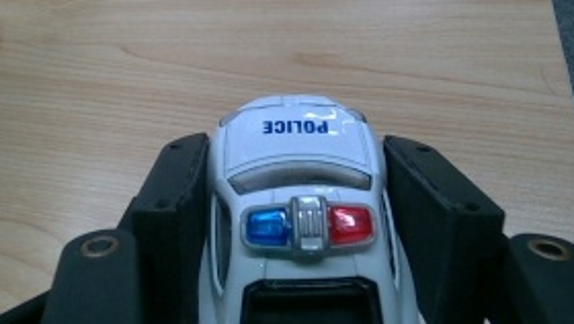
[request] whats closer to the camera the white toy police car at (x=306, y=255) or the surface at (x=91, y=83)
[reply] white toy police car at (x=306, y=255)
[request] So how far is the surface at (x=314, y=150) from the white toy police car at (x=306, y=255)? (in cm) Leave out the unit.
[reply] 2.1
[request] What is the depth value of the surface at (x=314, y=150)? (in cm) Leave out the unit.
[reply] 8.7
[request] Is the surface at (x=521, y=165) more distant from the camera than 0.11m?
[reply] yes
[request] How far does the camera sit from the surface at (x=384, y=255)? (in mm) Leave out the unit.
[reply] 82
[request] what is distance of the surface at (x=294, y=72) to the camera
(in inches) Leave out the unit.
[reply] 8.1
